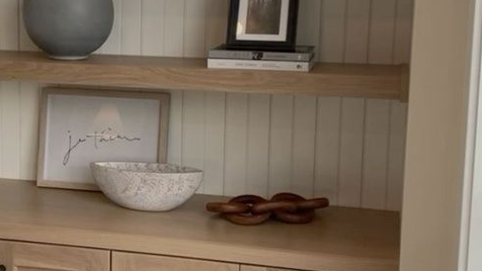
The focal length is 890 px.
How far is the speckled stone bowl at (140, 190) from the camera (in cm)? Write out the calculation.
Edges: (91, 172), (203, 178)
Real size ≈ 30.3 cm
Size in the image = sqrt((203 - 91)^2 + (178 - 172)^2) = 112 px
Depth = focal length * real size / size in the image = 890 * 30.3 / 112 = 240.8 cm
